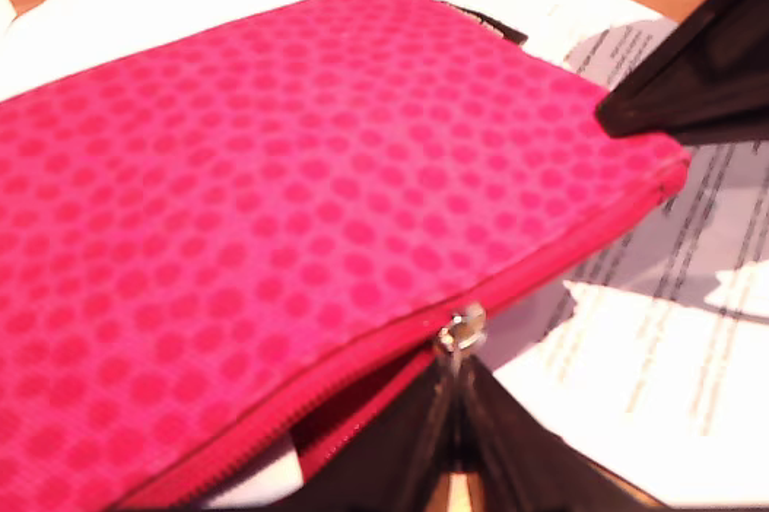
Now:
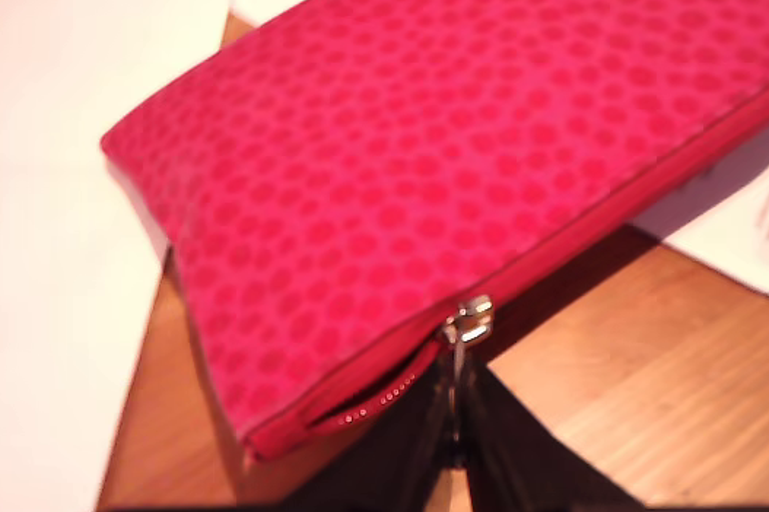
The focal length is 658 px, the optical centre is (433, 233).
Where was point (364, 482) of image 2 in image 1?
on the gripper
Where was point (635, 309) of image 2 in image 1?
hidden
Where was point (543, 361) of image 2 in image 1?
out of view
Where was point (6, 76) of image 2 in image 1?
out of view
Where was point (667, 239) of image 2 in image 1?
hidden
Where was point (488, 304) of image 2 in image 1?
moved
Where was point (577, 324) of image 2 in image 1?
hidden
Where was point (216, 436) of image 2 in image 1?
out of view
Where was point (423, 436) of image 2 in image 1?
on the gripper
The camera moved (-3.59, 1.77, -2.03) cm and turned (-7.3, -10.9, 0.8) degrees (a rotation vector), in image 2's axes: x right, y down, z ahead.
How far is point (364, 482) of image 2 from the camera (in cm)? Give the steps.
Match in image 1: it moves with the camera, so can't triangulate
Depth by eye ≈ 8.5 cm
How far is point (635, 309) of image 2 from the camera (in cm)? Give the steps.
Match in image 1: hidden, so can't triangulate
Depth by eye ≈ 20.1 cm
